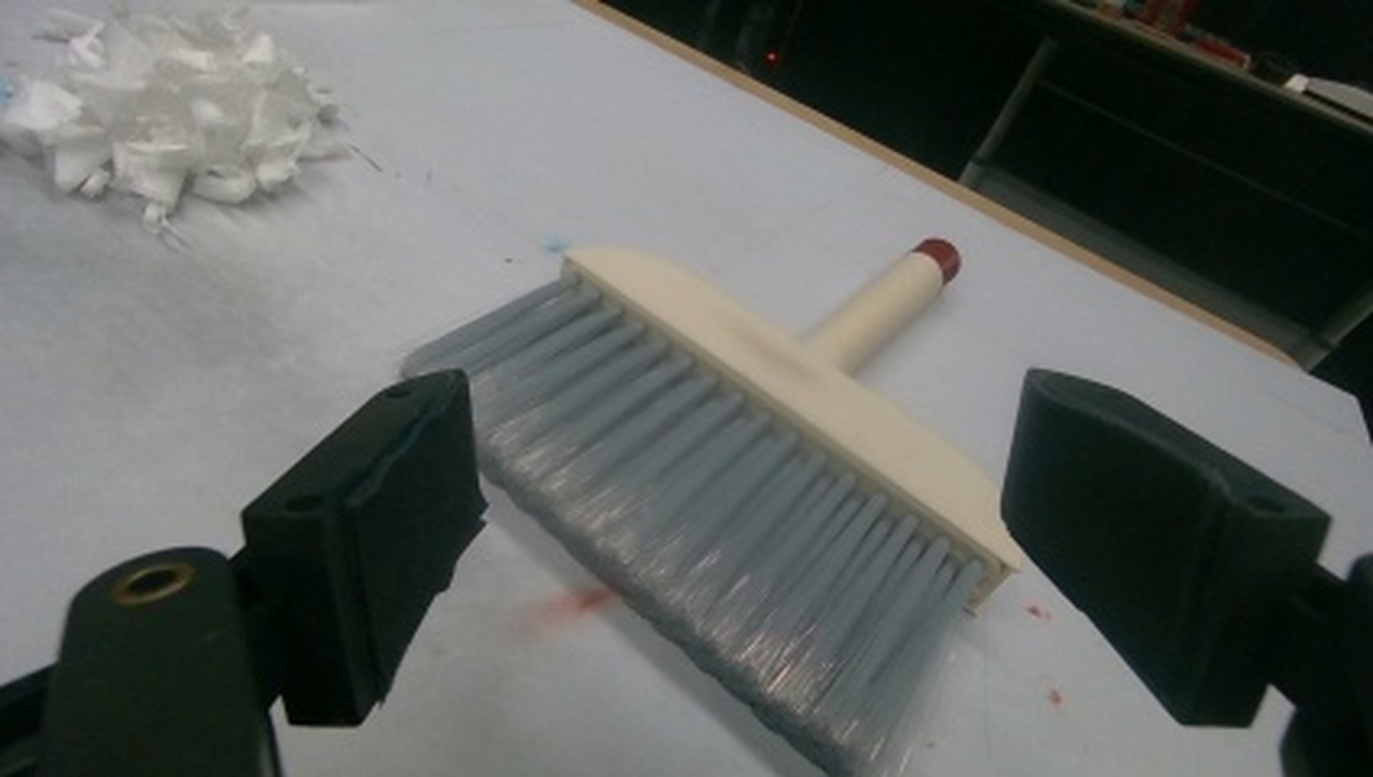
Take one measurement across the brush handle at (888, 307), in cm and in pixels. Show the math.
Physical size ~ 2.2 cm
Endpoints: (868, 283), (903, 324)
Apparent size = sqrt((903 - 868)**2 + (324 - 283)**2) = 54 px
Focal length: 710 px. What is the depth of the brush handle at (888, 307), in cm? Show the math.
Distance = focal length * physical size / apparent size = 710 * 2.2 / 54 = 28.9 cm
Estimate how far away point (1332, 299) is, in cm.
131.0
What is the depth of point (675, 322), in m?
0.212
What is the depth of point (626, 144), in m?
0.359
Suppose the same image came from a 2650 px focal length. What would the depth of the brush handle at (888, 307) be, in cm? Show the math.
Distance = focal length * physical size / apparent size = 2650 * 2.2 / 54 = 108.0 cm
